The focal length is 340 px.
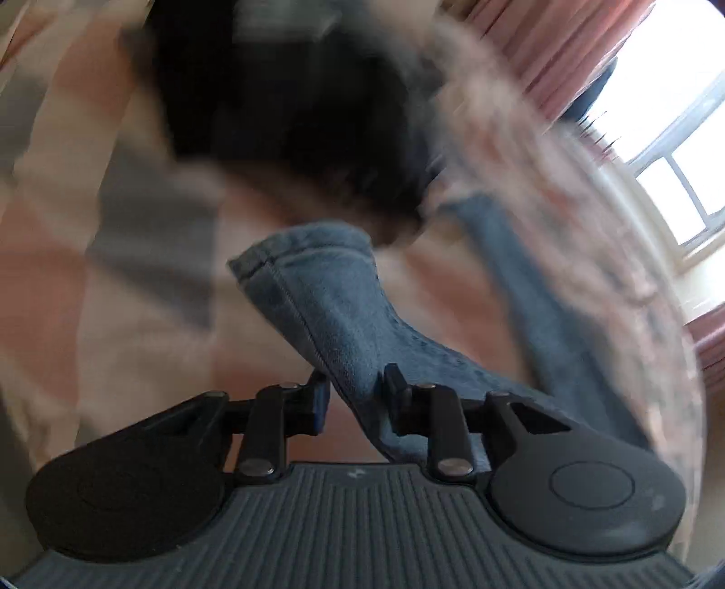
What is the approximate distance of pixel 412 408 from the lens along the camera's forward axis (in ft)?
0.329

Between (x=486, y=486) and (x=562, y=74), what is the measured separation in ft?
5.801

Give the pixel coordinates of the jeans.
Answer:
(326, 290)

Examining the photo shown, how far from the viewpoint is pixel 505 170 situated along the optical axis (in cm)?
71.7

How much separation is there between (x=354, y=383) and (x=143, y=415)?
0.660ft

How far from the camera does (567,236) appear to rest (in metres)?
0.732

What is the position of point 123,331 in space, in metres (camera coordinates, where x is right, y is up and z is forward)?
(-0.200, -0.027, 0.239)

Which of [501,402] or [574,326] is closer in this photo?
[501,402]

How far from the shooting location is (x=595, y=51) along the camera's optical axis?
0.970 metres

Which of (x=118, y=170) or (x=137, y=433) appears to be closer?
(x=137, y=433)

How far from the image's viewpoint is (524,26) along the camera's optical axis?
113.5cm

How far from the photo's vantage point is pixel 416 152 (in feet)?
1.224

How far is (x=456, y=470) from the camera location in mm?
62

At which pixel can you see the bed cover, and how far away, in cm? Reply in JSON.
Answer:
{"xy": [135, 317], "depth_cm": 24.8}

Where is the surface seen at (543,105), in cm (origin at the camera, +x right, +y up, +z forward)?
(85.5, 91.6, 127.1)

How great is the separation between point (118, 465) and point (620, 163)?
9.069ft

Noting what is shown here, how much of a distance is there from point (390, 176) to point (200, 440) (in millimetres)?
367

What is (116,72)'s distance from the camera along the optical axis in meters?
0.254

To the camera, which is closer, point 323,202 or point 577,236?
point 323,202

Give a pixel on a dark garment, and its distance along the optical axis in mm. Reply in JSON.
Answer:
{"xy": [295, 104], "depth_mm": 290}
